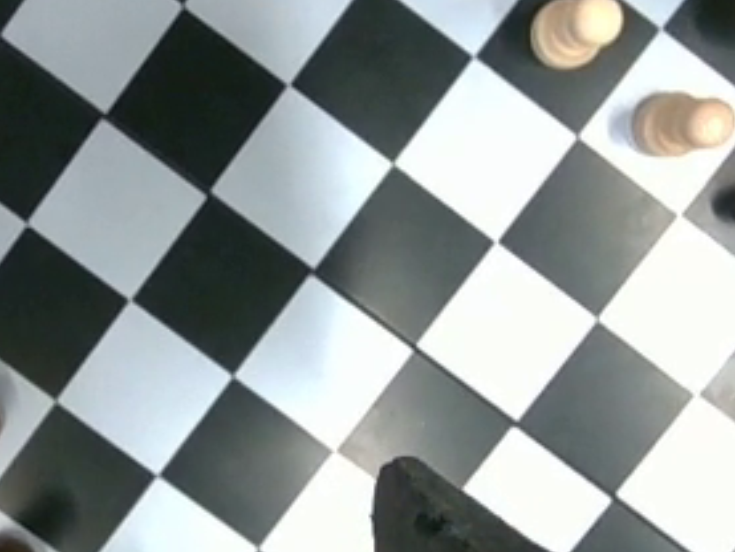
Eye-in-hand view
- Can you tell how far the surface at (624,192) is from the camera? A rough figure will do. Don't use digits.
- twenty-nine centimetres
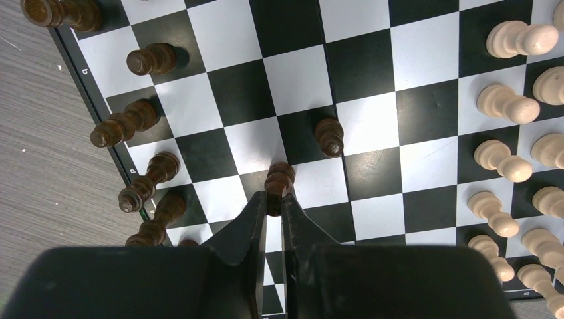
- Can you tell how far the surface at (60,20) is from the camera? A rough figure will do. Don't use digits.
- thirteen centimetres
